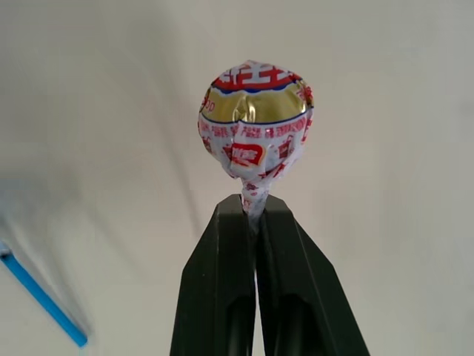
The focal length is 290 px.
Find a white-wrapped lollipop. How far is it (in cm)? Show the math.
Location: (253, 122)
Endpoints: (203, 99), (294, 161)
Apparent size = √((294 - 203)² + (161 - 99)²) = 110 px
True size ≈ 2.9 cm
Distance = focal length · true size / apparent size = 290 · 2.9 / 110 = 7.6 cm
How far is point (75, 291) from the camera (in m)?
0.138
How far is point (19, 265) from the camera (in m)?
0.135
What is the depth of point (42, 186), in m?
0.135
